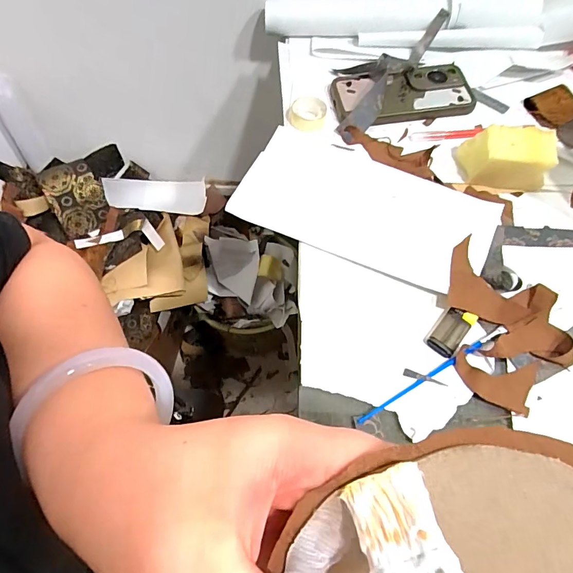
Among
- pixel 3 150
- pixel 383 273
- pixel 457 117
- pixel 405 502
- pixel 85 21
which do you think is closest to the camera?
pixel 405 502

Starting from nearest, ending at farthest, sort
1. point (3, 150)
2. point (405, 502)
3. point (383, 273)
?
1. point (405, 502)
2. point (383, 273)
3. point (3, 150)

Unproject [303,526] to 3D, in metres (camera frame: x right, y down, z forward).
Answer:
(0.006, 0.087, 0.148)

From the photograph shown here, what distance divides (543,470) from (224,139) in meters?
0.76

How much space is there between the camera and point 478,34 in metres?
0.52

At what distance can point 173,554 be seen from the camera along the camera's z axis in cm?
13.0

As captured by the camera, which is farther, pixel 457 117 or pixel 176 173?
pixel 176 173

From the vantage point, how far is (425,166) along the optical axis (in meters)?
0.42

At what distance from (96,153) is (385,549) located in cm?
81.5

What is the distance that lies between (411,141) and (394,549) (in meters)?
0.43

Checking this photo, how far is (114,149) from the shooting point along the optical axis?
78.1cm

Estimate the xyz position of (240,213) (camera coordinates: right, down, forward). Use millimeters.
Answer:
(-46, -73, 407)

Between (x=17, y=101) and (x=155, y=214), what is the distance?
11.01 inches

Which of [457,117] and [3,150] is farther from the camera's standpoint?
[3,150]

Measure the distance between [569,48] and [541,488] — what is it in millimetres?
610

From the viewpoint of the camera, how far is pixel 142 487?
140mm

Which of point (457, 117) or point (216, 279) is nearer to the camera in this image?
point (457, 117)

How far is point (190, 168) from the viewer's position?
847 mm

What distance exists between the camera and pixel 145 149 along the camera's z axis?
0.76 meters

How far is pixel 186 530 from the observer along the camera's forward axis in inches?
5.19

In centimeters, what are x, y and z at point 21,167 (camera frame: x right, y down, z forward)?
(-49.6, -22.2, 76.4)

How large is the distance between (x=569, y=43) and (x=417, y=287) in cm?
42.0

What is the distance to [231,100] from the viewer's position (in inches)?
27.33
